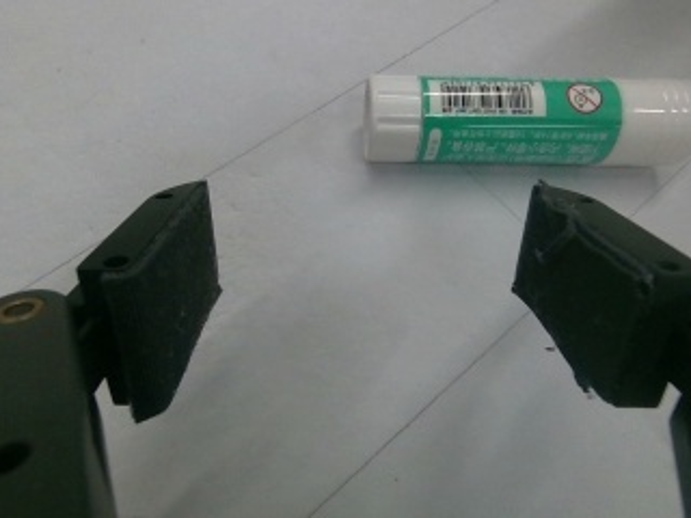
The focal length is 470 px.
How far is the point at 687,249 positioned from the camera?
14.3 cm

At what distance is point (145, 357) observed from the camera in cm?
7.6

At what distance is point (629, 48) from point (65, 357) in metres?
0.205

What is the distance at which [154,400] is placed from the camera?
0.263ft

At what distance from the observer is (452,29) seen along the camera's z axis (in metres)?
0.175

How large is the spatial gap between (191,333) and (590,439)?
101mm

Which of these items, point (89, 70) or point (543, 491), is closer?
point (543, 491)

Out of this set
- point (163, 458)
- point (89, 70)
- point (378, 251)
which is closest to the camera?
point (163, 458)

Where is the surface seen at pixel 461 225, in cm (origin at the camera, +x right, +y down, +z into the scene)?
(3.5, -1.0, 14.2)

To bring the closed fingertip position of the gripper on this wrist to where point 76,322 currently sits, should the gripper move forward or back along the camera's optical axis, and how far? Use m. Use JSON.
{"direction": "back", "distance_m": 0.032}

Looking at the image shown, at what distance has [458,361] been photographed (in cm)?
12.6

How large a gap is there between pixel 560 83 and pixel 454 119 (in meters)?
0.033

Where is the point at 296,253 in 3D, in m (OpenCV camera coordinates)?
(-0.014, -0.002, 0.136)

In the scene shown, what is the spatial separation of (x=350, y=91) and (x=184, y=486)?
129mm

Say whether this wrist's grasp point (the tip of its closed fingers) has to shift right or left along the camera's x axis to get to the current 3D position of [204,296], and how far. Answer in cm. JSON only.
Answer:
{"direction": "left", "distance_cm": 3.3}

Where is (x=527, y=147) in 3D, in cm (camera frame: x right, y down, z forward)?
(5.2, -3.2, 13.6)

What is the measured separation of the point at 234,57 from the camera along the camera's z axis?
16.5 centimetres

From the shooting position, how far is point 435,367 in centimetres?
12.5

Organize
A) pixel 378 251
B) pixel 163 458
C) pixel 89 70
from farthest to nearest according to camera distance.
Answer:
pixel 89 70 > pixel 378 251 > pixel 163 458

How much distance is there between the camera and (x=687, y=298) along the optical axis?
2.76 inches

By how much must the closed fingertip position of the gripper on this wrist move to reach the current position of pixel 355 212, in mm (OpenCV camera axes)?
(0, -9, 35)

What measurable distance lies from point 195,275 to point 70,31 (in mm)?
132

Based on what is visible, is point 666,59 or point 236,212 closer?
point 236,212

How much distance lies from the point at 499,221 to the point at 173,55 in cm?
12.5

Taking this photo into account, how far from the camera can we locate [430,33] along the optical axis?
174 millimetres

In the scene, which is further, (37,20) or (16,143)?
(37,20)

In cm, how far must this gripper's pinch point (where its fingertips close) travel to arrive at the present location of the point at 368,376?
3.9
